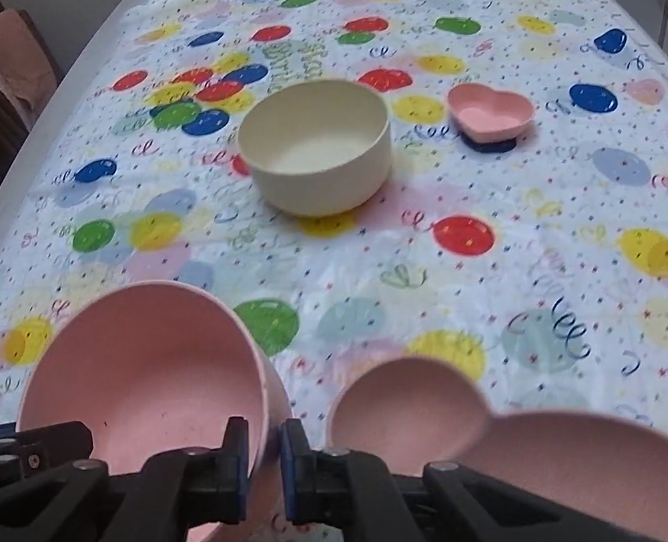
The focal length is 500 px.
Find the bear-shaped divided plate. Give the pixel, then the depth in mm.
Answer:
(574, 459), 196 mm

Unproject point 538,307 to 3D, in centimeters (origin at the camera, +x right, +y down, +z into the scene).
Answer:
(12.8, 2.0, 29.1)

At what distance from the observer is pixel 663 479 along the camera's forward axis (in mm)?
179

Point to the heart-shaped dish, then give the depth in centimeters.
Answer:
[490,113], 39.9 centimeters

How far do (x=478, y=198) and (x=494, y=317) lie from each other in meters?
0.10

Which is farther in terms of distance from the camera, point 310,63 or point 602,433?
point 310,63

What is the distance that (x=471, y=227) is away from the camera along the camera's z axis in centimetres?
33.4

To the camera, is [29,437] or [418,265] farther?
[418,265]

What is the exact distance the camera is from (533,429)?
0.651 feet

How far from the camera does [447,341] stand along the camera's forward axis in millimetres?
288

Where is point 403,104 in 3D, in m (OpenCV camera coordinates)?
(0.063, -0.146, 0.418)

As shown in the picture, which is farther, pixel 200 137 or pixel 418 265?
pixel 200 137

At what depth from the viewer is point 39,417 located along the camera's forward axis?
16.1cm

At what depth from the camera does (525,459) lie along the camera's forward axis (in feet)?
0.67

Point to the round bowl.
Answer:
[317,156]

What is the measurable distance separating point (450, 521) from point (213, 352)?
0.13 m

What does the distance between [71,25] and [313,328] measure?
1209 mm

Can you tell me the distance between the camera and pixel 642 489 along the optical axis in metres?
0.18

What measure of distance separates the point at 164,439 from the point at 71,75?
0.63m

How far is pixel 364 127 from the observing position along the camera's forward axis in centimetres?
37.4
